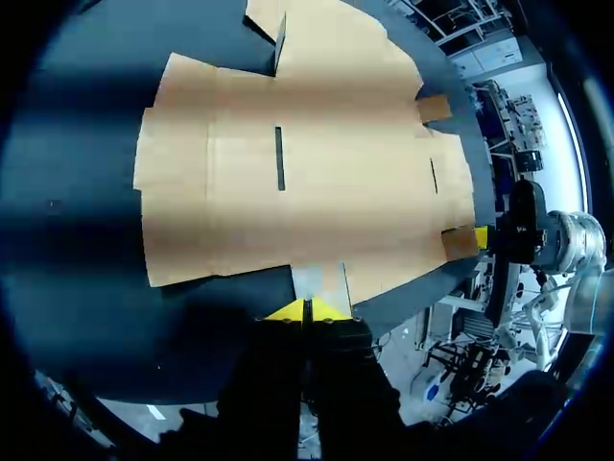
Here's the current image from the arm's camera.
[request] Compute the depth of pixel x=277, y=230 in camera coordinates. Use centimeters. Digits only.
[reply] 12.3
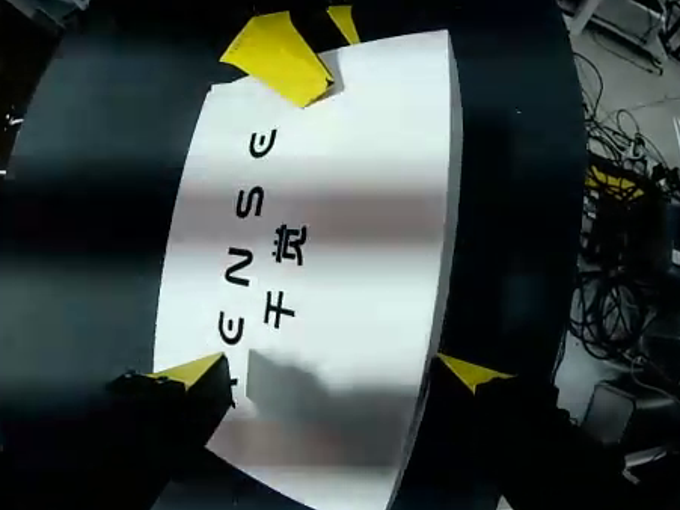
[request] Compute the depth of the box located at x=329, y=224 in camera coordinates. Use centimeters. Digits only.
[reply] 10.5
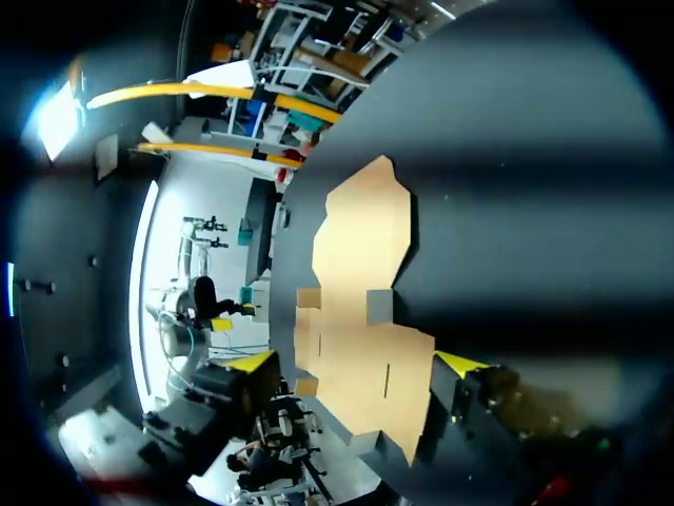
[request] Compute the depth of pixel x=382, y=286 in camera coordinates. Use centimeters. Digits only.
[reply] 25.9
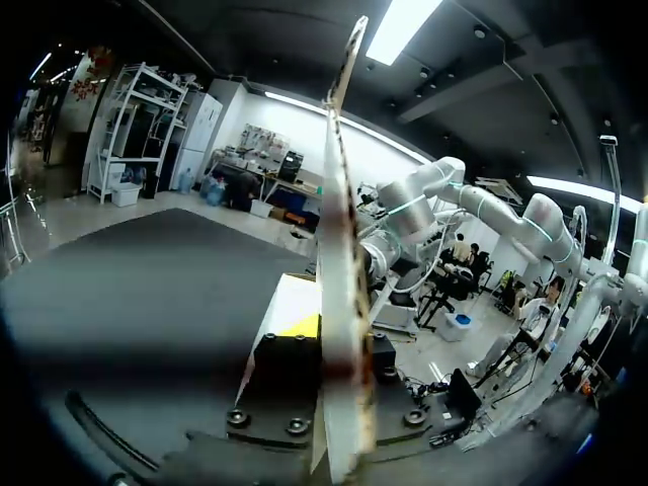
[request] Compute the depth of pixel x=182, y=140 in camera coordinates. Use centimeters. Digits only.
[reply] 285.6
